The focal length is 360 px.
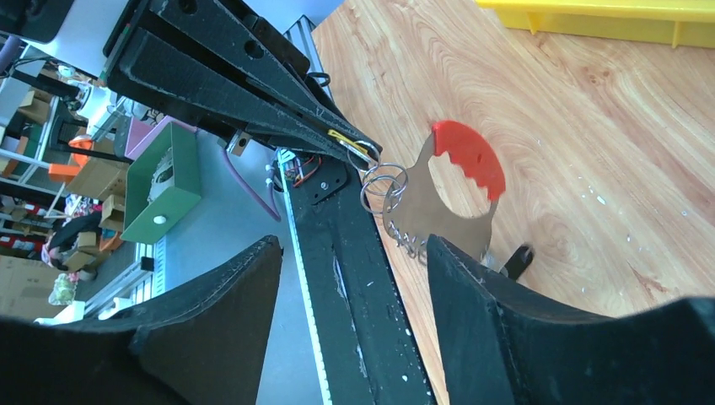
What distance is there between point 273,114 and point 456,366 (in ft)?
0.454

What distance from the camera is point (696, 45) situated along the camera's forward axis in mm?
297

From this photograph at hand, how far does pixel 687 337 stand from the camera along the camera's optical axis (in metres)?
0.035

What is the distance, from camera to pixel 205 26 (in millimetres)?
161

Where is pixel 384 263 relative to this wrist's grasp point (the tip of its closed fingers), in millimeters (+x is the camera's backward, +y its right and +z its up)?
(-270, 42, -55)

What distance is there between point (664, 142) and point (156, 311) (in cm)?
37.8

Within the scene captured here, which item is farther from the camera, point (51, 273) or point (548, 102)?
point (51, 273)

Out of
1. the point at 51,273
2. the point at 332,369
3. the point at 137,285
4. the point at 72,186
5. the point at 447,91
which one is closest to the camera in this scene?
the point at 332,369

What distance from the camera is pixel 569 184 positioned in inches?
12.96

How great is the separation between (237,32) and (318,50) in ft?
1.666

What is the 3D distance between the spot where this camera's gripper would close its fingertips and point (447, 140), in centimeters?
11.4

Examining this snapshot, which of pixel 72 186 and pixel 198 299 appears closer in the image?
pixel 198 299

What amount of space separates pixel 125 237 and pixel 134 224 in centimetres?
4.6

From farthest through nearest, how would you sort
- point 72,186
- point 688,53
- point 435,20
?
1. point 72,186
2. point 435,20
3. point 688,53

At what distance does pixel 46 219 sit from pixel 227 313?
16.441ft

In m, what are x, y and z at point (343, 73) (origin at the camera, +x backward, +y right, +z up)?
(-0.575, -0.016, 0.201)

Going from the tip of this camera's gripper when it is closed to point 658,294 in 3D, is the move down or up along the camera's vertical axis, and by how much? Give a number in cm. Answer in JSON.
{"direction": "down", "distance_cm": 5.2}

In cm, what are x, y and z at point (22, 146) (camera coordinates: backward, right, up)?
(-350.7, -324.5, 52.9)

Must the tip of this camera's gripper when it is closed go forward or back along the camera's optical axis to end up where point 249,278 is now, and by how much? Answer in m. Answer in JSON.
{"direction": "back", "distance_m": 0.044}

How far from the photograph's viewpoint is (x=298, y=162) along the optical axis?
1.857 feet

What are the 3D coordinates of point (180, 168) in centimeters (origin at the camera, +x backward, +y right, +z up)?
(-70.6, -34.1, 6.3)

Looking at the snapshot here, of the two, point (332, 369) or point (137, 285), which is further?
point (137, 285)

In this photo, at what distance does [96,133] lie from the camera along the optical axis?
1.241m

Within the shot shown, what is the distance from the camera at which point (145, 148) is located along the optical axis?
2.654ft

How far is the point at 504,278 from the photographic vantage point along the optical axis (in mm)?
93

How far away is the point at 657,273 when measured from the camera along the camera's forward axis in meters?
0.273
